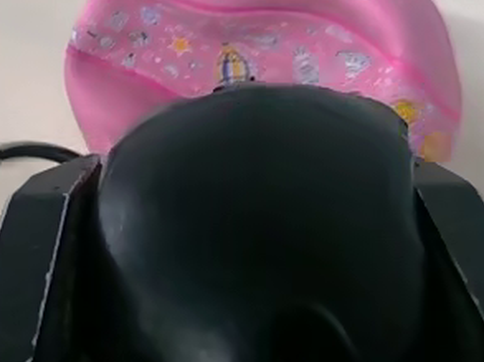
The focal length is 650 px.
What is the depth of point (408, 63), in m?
0.232
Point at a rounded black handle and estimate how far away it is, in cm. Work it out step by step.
Position in the image: (251, 242)
Edge pixels: (106, 271), (422, 245)
Apparent size = sqrt((422 - 106)^2 + (271 - 245)^2) = 317 px
True size ≈ 3.3 cm
Distance from the camera = focal length * true size / apparent size = 650 * 3.3 / 317 = 6.8 cm
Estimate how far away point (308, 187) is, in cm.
6.6
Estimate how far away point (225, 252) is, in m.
0.063
